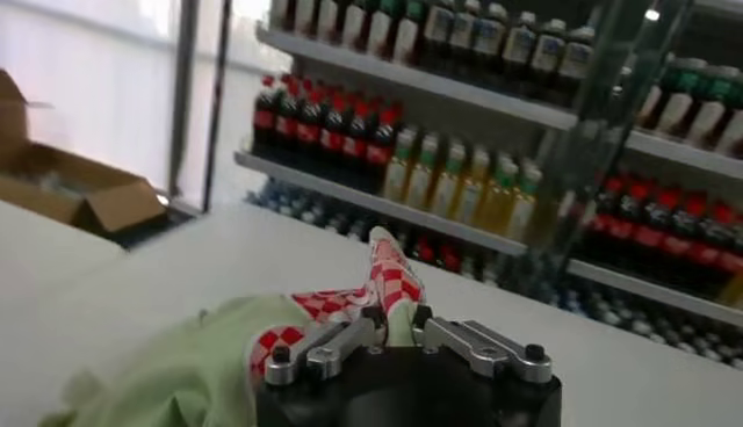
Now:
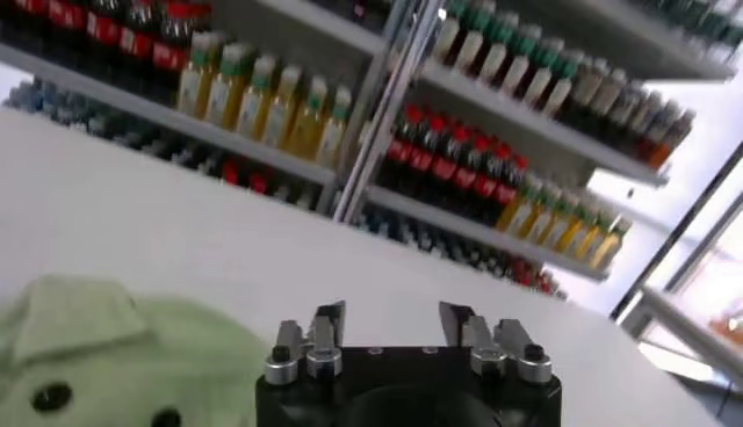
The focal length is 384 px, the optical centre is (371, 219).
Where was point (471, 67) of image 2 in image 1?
[679, 129]
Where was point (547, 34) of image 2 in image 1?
out of view
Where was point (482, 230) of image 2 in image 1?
[700, 302]
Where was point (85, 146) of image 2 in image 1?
[366, 255]
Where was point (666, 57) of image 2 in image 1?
out of view
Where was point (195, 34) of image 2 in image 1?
[398, 132]
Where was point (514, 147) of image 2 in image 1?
[730, 202]
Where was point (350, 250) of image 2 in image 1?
[597, 347]
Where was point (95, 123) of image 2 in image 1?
[317, 209]
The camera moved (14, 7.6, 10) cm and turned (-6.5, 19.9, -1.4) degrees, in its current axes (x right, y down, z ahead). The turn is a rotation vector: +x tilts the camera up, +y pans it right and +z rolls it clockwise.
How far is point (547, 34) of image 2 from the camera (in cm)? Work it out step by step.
Match in image 1: out of view, so can't triangulate
Depth by eye ≈ 127.5 cm
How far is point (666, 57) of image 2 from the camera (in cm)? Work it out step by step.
Match in image 1: out of view, so can't triangulate
Depth by eye ≈ 114.6 cm
